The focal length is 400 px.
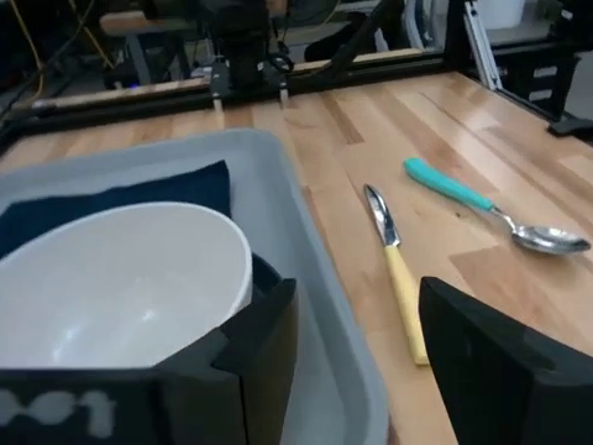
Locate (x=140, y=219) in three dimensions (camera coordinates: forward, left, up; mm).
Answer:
(270, 102, 2)

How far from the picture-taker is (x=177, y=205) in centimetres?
26.6

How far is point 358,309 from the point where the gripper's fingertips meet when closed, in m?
0.180

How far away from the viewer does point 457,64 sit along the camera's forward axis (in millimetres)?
671

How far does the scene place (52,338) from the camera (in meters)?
0.237

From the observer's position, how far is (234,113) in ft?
2.078

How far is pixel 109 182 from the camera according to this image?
1.580ft

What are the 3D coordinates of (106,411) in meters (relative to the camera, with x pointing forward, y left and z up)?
(0.037, 0.017, -0.017)

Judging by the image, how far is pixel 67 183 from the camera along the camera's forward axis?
0.491m

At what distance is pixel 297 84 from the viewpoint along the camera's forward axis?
0.663 meters

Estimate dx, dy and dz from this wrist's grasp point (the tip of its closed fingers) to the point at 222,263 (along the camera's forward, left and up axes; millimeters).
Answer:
(140, 63, -5)

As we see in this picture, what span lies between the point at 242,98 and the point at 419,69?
0.305m

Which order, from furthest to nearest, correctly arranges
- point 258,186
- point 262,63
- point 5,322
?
point 262,63 → point 258,186 → point 5,322

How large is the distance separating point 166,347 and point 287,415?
8.4cm

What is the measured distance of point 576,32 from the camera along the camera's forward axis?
0.680m

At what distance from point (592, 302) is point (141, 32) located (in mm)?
1866

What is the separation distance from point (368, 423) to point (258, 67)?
0.571 meters

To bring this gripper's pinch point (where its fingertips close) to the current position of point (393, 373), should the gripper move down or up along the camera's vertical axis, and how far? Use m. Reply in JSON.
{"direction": "down", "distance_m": 0.071}

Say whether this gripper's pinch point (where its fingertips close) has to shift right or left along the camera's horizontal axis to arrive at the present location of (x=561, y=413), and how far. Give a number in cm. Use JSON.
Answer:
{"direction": "right", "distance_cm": 1.7}

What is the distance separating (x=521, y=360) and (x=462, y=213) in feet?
1.050

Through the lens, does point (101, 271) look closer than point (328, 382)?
No

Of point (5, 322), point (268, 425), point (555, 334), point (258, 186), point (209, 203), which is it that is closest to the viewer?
point (268, 425)

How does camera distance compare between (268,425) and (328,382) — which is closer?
(268,425)

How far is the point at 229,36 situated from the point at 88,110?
0.852 ft

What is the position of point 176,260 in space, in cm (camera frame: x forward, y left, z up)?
(26.9, 7.8, -2.5)

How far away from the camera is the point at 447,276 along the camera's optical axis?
0.296 metres

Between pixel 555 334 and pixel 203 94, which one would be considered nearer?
pixel 555 334
